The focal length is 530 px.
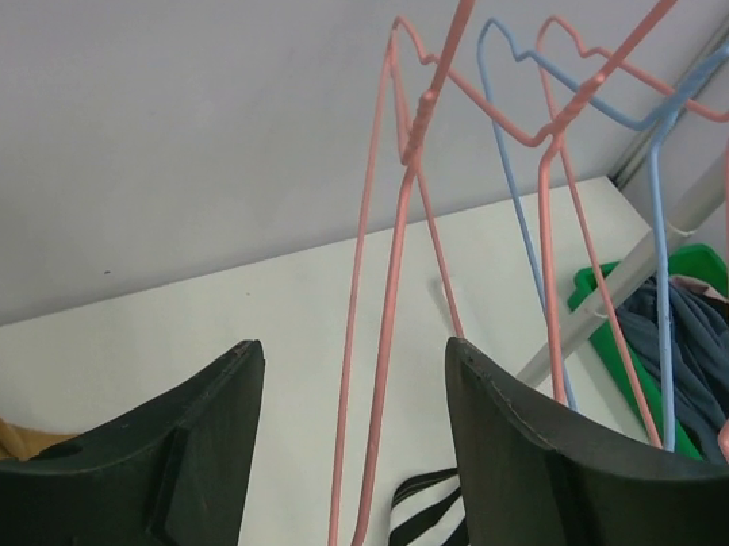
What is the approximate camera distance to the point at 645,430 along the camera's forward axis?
0.667 m

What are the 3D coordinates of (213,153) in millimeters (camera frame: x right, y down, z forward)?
(-158, -124, 547)

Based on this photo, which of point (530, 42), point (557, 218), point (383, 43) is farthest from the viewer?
point (557, 218)

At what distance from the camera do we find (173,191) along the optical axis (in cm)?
56.3

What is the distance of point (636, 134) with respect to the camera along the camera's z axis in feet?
2.922

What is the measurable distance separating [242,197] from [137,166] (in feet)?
0.426

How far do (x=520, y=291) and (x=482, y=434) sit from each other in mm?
682

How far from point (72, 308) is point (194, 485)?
64.0cm

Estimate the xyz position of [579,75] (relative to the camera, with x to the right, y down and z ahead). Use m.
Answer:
(0.279, -0.257, 0.694)

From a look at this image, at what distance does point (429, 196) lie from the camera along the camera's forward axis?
773 millimetres

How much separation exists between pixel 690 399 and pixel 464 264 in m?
0.324

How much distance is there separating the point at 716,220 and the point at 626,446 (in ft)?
3.017

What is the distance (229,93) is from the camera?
497mm

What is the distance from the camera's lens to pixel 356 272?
715mm

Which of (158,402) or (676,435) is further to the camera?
(676,435)

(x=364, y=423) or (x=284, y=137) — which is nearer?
(x=284, y=137)

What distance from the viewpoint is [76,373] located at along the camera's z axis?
58.9cm

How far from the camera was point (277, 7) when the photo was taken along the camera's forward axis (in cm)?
44.8

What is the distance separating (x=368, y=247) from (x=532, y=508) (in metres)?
0.689

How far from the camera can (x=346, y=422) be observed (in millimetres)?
610

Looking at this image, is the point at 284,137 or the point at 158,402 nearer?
the point at 158,402

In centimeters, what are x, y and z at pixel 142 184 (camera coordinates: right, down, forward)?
(-22.9, -9.1, 53.9)

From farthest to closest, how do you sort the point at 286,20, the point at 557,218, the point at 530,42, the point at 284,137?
the point at 557,218
the point at 530,42
the point at 284,137
the point at 286,20
